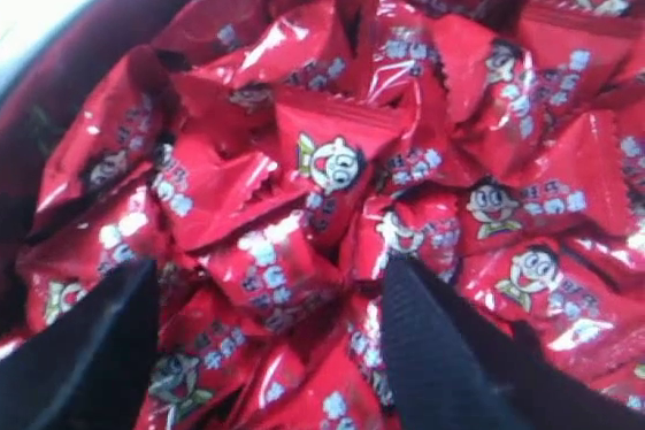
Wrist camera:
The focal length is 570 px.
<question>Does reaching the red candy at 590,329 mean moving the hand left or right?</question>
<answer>Right</answer>
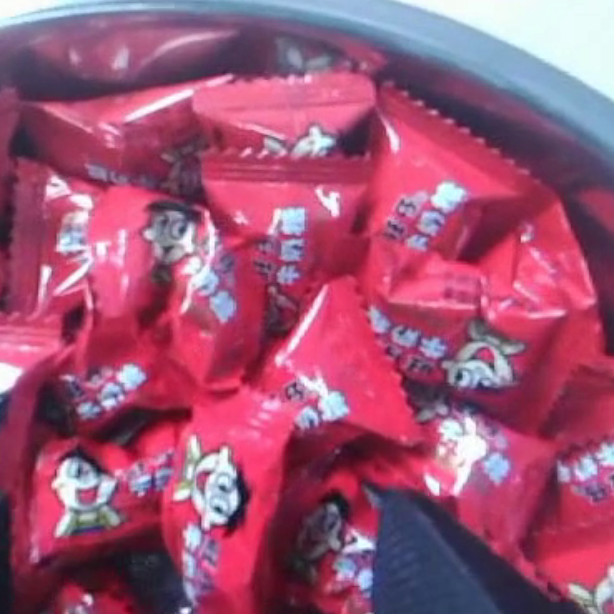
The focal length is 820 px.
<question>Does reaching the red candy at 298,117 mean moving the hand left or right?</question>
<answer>Right</answer>
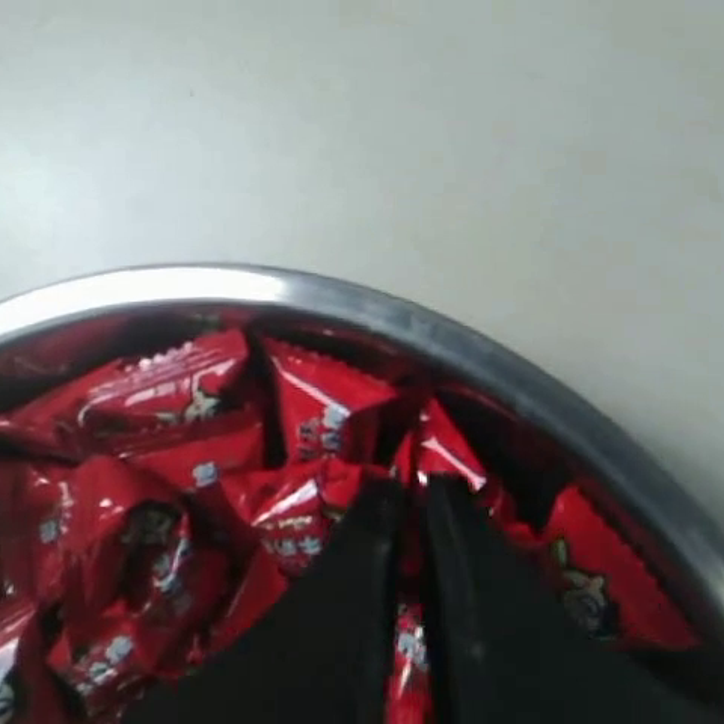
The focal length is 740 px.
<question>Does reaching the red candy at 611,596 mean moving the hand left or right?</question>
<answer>Right</answer>
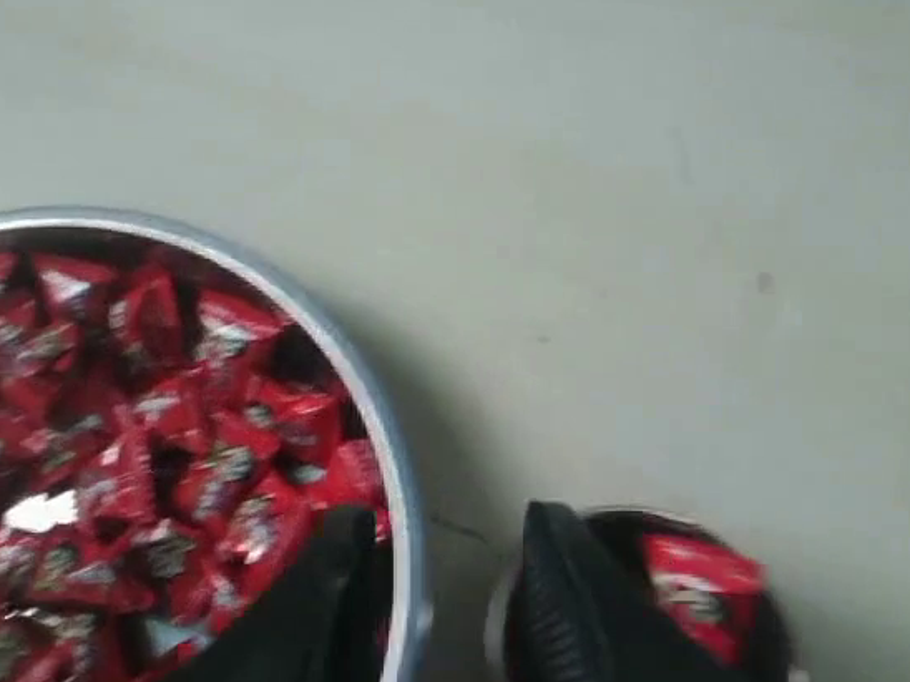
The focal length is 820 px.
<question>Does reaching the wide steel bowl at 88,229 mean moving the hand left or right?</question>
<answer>Left</answer>
